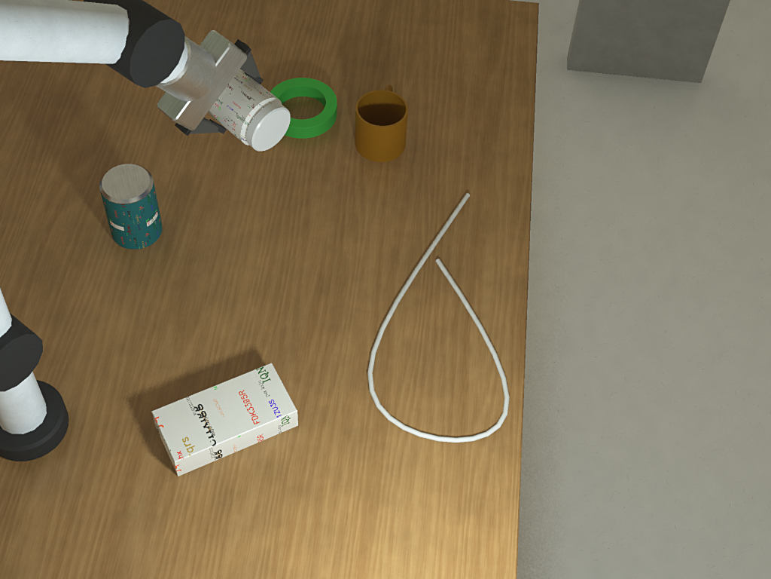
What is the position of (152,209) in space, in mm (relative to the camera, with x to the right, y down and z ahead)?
(-329, -112, 1596)

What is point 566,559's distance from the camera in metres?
2.259

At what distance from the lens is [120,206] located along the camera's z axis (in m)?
1.558

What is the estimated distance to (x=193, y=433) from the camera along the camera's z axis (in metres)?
1.424

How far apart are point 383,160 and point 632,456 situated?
999 mm

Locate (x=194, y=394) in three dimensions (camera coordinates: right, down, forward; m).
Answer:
(-0.246, 0.135, 1.457)

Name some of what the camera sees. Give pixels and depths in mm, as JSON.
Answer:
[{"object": "mug", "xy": [381, 114], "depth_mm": 1782}]

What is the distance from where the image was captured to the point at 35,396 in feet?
4.567

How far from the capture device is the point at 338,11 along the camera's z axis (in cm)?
196.3

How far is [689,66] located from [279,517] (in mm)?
2083

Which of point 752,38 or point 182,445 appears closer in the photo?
point 182,445

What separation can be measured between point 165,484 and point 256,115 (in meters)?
0.476

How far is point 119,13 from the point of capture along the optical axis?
116.7cm

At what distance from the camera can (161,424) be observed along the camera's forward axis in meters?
1.430

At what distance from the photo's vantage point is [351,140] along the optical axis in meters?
1.784

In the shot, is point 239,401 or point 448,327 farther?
point 448,327

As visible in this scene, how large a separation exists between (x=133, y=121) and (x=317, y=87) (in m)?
0.296

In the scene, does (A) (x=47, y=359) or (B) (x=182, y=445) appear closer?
(B) (x=182, y=445)
